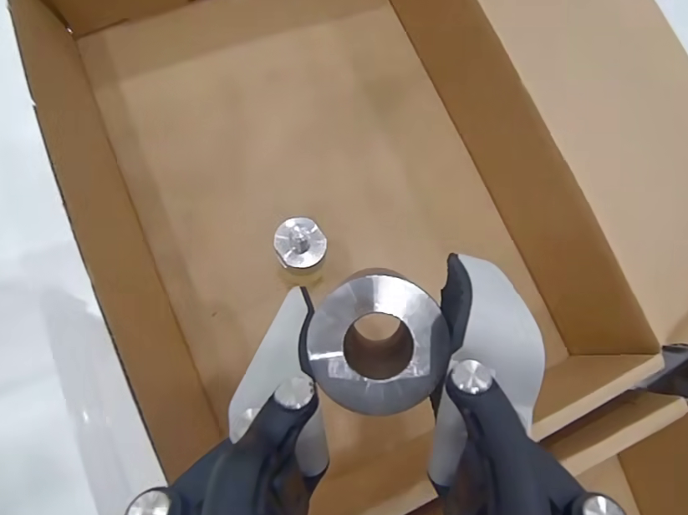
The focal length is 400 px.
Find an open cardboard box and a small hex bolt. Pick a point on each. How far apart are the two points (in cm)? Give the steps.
Open cardboard box: at (147, 118), depth ≈ 23.6 cm
Small hex bolt: at (300, 243), depth ≈ 18.9 cm
Offset in the image plane ≈ 13.2 cm
Depth offset = 23.6 - 18.9 = 4.7 cm
Straight-line distance = √(offset in the image plane² + depth offset²) = √(13.2² + 4.7²) = 14.0 cm
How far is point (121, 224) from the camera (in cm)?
20.1
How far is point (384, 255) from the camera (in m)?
0.240
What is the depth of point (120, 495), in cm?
20.1
